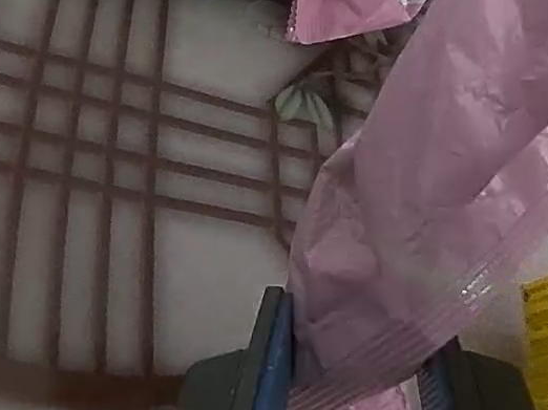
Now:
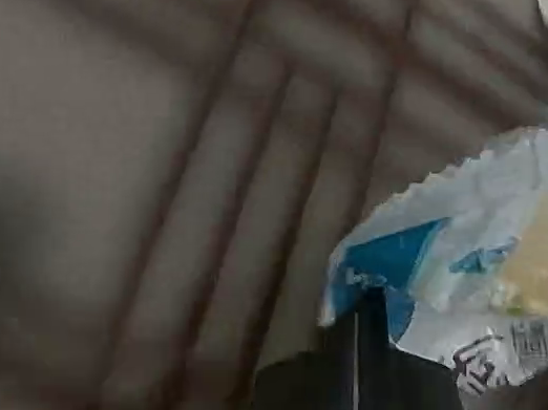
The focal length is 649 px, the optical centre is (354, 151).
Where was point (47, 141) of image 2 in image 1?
out of view
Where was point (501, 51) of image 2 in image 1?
out of view
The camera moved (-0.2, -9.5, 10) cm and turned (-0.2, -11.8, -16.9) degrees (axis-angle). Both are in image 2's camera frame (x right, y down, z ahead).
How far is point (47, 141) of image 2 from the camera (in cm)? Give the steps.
In image 1: out of view, so can't triangulate
Estimated depth ~ 12.2 cm
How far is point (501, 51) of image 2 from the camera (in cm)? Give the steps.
In image 1: out of view, so can't triangulate
Estimated depth ~ 20.7 cm
